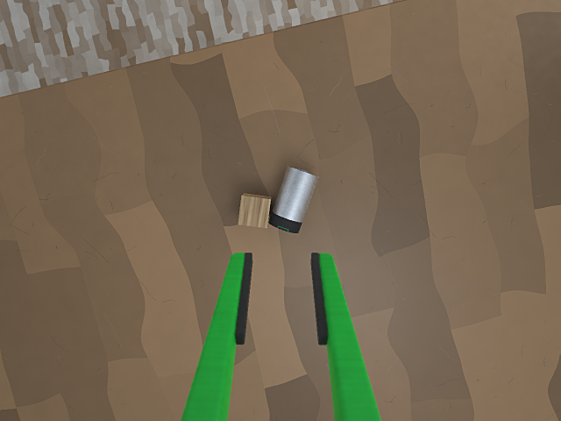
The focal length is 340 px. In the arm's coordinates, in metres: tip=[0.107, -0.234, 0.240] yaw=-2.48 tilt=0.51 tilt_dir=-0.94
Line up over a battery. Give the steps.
Battery: at (293, 200)
Going straight down, the gripper lands at: (278, 198)
Error right in the picture ≈ 0.014 m
Error up in the picture ≈ -0.002 m
Picture right, in the arm's axes = (cos(yaw), sin(yaw)) = (cos(-2.48), sin(-2.48)) = (-0.789, -0.614)
Picture up, in the arm's axes = (-sin(yaw), cos(yaw)) = (0.614, -0.789)
Move = error right × picture right + error up × picture up = 0.014 × (-0.789, -0.614) + (-0.002) × (0.614, -0.789) = (-0.012, -0.007) m
Goal = tip + move = (0.107, -0.234) + (-0.012, -0.007) = (0.095, -0.241) m
Length of the move = √((-0.012)² + (-0.007)²) = 0.014 m
Lined up already (within 0.02 m)? 0.014 < 0.02, so yes
